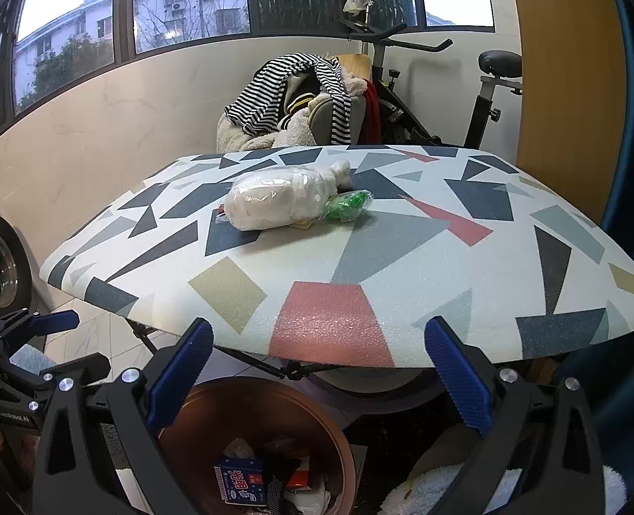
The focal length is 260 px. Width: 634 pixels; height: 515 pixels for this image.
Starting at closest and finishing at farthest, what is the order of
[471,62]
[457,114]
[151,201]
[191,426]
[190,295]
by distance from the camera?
[190,295] < [191,426] < [151,201] < [471,62] < [457,114]

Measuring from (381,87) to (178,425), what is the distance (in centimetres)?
137.7

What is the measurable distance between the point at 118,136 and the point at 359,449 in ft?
4.61

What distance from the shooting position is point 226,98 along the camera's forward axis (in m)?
1.06

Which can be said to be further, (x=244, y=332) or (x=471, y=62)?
(x=471, y=62)

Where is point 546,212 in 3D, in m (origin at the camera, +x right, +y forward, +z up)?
(0.332, 0.271, 0.061)

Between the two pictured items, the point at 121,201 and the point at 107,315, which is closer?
the point at 121,201

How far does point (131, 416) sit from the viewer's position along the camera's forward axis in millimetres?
48

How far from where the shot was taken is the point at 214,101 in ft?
3.38

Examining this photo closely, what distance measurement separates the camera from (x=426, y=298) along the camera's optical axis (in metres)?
0.19

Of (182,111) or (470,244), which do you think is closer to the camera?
(470,244)

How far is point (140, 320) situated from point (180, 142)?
112.9cm

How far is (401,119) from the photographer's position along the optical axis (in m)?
1.07

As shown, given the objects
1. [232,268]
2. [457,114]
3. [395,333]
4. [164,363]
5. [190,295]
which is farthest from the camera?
[457,114]

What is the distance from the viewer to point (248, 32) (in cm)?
104.8

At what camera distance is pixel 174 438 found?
0.26m

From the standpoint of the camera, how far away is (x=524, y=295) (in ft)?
0.55

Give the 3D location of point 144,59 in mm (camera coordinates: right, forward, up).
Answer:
(-774, 728, 864)

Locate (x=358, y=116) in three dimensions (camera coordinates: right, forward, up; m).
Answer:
(0.157, 0.899, 0.539)

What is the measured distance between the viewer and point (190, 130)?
1.04 metres

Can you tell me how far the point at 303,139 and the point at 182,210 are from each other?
1.624 ft

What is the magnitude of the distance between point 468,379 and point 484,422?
0.02 m

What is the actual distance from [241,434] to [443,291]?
1.317 ft
